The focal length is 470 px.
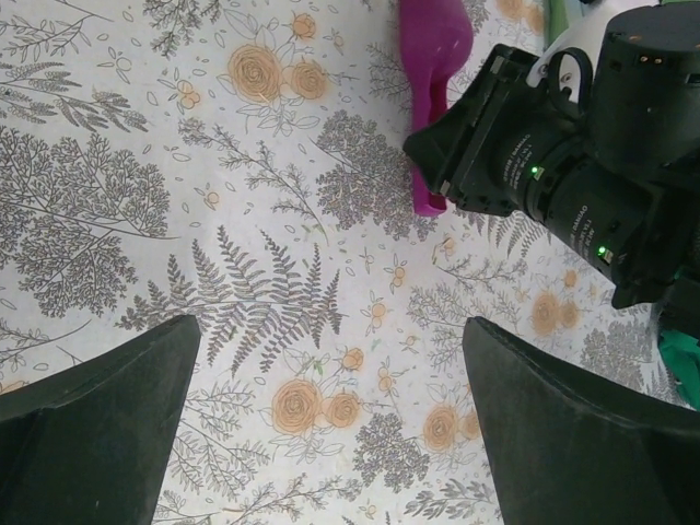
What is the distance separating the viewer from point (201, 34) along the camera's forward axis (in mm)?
303

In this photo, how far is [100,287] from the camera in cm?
27.2

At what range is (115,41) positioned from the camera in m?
0.276

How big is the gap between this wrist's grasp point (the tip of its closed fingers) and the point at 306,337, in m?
0.200

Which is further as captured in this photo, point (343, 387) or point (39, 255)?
point (343, 387)

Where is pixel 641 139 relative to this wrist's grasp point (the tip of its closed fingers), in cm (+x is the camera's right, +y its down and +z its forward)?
(12.3, -7.0, 4.2)

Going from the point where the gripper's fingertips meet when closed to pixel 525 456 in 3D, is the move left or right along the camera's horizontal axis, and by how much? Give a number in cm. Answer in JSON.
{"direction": "right", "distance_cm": 4.5}

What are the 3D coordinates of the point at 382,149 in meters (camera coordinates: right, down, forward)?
(0.026, -0.091, 0.380)

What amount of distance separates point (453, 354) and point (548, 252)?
0.538 ft

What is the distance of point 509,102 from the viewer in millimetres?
272

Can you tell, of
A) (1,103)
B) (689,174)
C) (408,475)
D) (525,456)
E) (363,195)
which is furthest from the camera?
(408,475)

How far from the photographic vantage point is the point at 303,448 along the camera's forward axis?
34.3cm

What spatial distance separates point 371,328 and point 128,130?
0.728 feet

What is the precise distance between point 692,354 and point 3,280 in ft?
2.437

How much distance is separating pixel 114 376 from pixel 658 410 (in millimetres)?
100

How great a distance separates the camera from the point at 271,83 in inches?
12.97

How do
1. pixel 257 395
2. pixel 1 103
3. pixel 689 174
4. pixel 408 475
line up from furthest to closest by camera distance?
pixel 408 475 > pixel 257 395 > pixel 1 103 > pixel 689 174

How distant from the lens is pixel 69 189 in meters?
0.263

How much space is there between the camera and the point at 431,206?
373mm

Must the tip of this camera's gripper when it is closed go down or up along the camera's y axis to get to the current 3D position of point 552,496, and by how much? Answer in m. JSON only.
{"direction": "down", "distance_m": 0.025}

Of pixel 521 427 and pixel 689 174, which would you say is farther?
pixel 689 174

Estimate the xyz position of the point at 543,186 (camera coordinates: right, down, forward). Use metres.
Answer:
(0.103, -0.041, 0.254)

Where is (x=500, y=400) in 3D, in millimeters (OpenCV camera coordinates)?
(38, 35, 119)

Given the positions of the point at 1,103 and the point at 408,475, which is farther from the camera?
the point at 408,475

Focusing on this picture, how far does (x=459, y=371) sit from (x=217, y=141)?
28.4 centimetres

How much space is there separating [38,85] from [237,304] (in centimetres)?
17.1

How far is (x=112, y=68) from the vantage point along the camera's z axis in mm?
275
